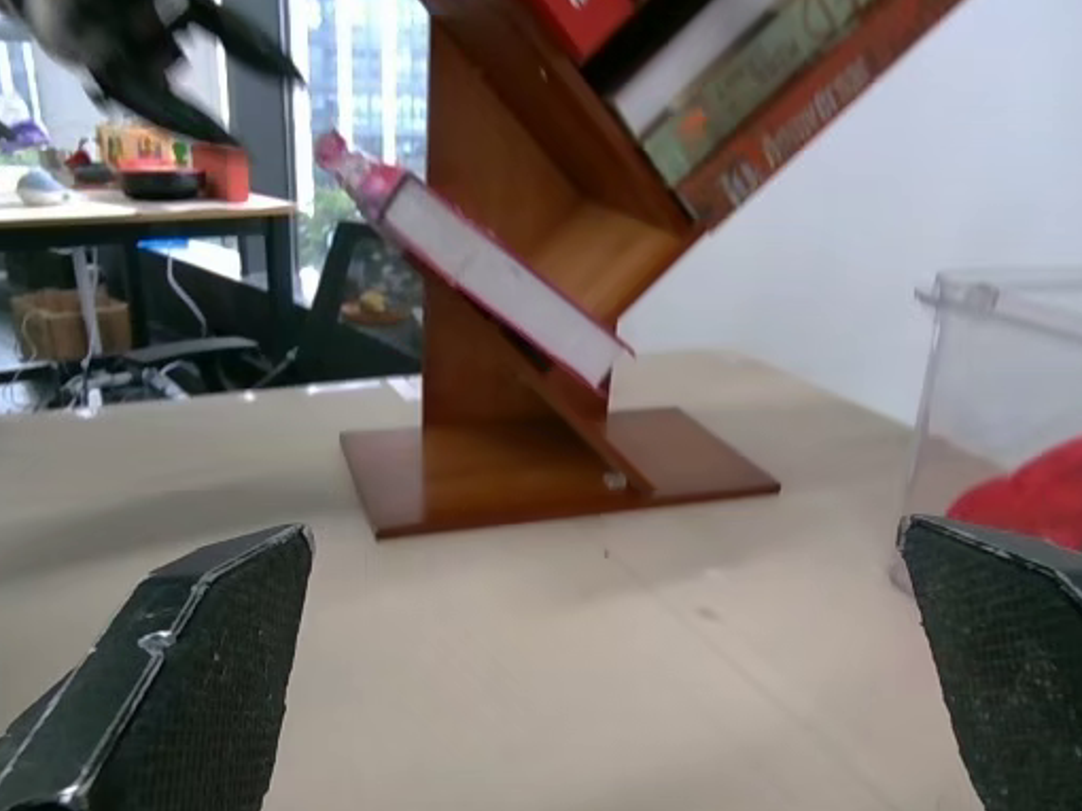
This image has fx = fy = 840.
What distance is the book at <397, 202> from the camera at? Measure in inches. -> 16.3 in
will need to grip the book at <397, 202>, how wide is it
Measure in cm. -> 3.1 cm
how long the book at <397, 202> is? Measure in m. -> 0.196 m
